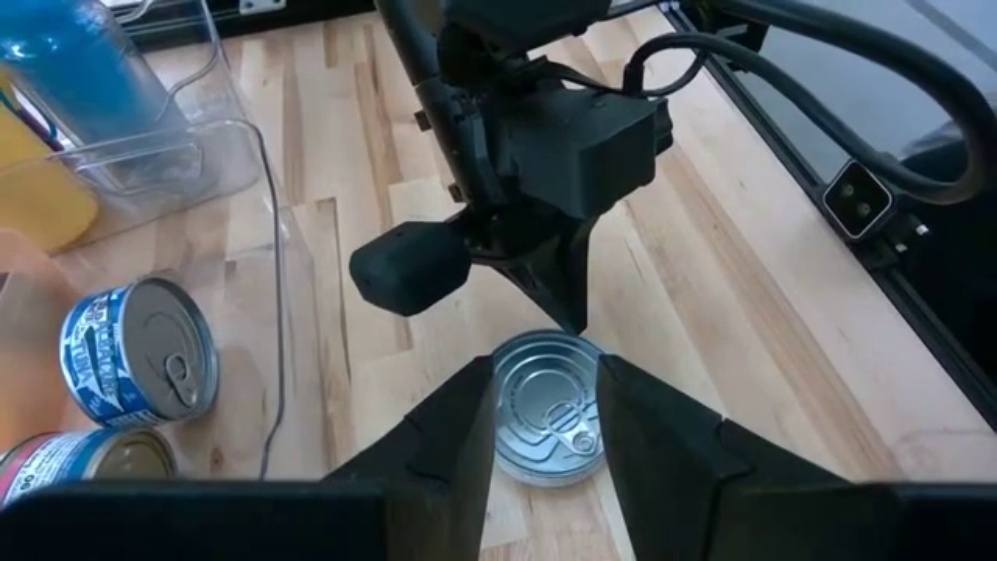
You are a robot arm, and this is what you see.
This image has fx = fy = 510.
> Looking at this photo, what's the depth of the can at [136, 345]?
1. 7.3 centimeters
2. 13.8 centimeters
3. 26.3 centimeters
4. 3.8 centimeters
3
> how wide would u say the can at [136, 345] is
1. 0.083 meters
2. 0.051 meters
1
